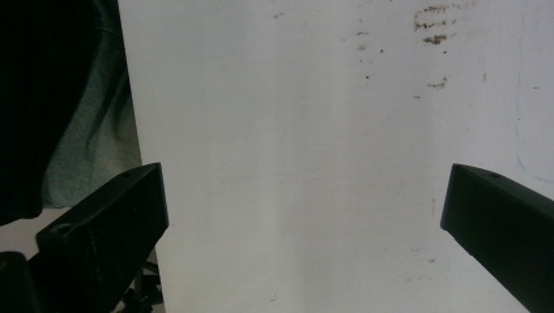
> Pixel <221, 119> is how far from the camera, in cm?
22.4 cm.
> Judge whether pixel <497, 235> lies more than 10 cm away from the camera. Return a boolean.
False
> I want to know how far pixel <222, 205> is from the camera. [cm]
23.4 cm.
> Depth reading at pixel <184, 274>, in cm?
24.5 cm.
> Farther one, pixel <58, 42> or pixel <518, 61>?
Pixel <58, 42>.
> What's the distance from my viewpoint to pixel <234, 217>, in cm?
23.5 cm.
